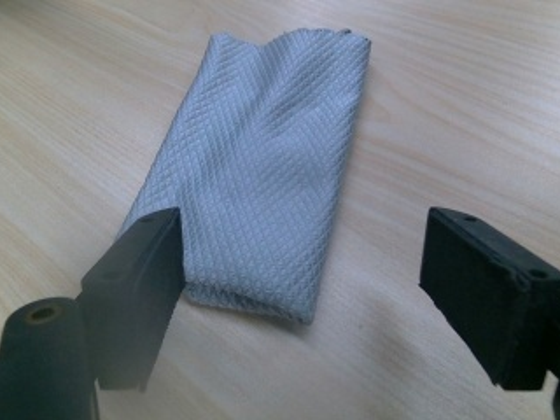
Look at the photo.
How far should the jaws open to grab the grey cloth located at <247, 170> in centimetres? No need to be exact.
7 cm

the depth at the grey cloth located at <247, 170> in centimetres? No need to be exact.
14 cm

